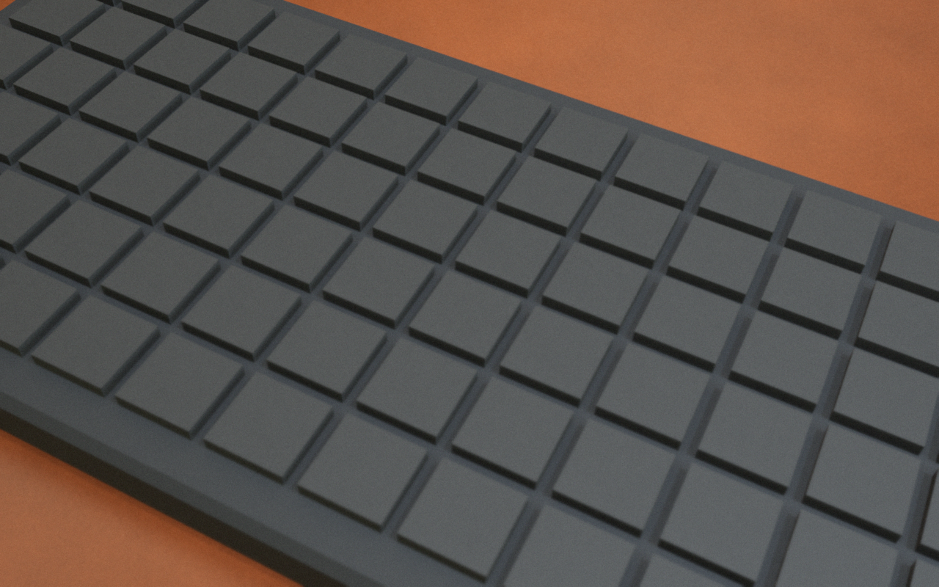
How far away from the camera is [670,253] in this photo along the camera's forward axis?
0.21m

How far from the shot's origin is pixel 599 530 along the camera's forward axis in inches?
6.56

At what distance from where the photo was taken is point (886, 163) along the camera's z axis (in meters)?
0.25

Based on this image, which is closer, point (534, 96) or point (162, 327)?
point (162, 327)

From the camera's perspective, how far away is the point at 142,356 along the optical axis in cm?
19.0

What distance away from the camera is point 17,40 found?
0.24 m

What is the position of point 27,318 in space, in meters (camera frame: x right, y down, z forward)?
(-0.082, 0.005, 0.191)

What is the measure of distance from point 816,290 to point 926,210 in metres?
0.06

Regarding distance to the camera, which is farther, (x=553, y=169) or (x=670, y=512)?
(x=553, y=169)

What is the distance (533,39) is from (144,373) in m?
0.15

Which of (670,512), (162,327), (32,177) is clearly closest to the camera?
(670,512)

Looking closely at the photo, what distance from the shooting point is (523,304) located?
0.659ft

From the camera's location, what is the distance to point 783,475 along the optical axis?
0.17 m

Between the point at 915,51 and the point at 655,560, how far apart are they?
185 mm

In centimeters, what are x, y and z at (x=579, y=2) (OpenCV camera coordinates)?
(3.1, -8.3, 29.2)

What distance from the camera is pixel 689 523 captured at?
16.8cm

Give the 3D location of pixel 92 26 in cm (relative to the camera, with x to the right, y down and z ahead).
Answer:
(-9.2, -6.5, 25.0)

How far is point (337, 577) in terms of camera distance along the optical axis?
6.49 inches

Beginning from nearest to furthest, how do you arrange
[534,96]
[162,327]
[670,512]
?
[670,512]
[162,327]
[534,96]

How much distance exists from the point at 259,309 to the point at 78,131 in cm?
6.7

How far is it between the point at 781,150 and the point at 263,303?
0.443 ft
